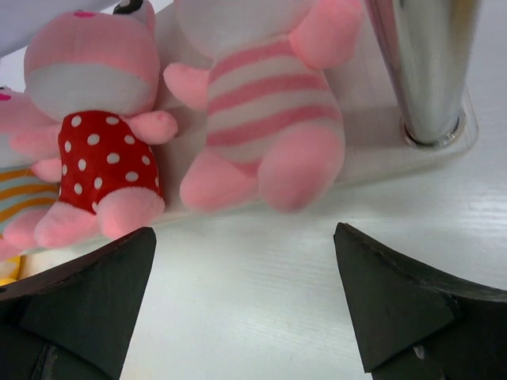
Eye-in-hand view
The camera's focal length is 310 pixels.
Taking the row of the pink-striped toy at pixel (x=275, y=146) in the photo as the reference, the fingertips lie below it.
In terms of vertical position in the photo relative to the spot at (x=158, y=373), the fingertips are further up.
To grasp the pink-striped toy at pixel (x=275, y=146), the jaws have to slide right.
